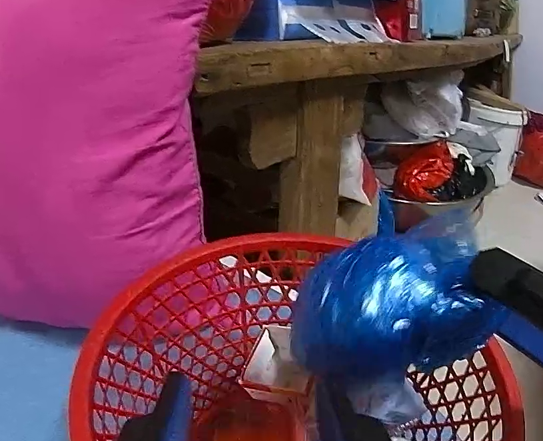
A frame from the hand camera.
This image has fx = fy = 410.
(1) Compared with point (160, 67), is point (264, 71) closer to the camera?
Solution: nope
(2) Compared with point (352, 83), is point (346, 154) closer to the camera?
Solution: nope
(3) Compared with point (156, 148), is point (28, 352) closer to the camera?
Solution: nope
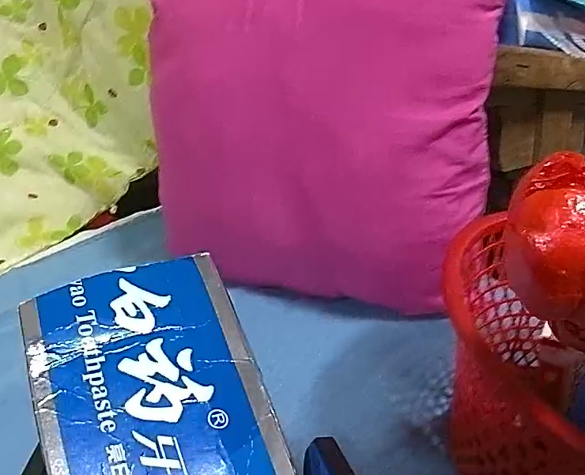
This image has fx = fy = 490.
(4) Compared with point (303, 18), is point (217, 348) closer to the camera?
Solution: yep
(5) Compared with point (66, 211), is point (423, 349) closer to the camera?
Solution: yep
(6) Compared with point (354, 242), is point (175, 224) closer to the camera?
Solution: nope
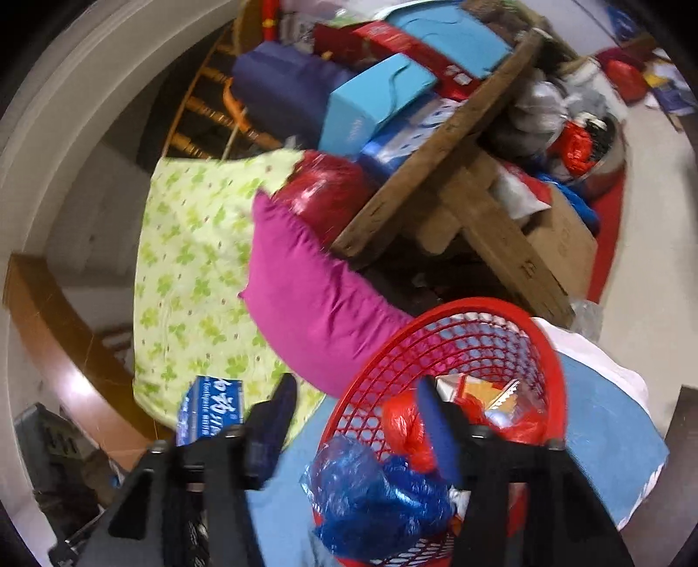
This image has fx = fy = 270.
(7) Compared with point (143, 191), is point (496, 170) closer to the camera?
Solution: yep
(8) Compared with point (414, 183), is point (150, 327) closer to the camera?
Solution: nope
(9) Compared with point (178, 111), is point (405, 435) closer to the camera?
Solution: yep
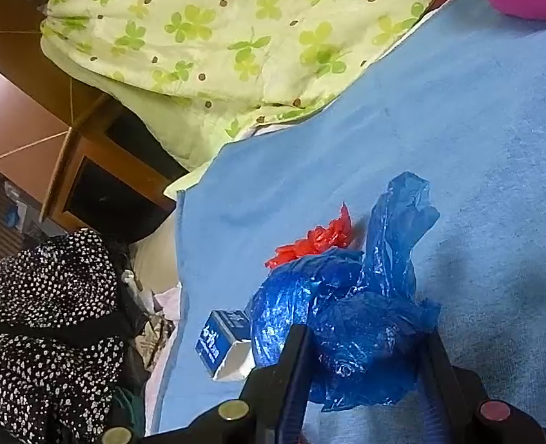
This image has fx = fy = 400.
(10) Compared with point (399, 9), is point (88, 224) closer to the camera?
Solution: nope
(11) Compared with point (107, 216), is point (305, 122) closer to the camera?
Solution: yep
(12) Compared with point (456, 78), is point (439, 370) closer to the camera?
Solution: yep
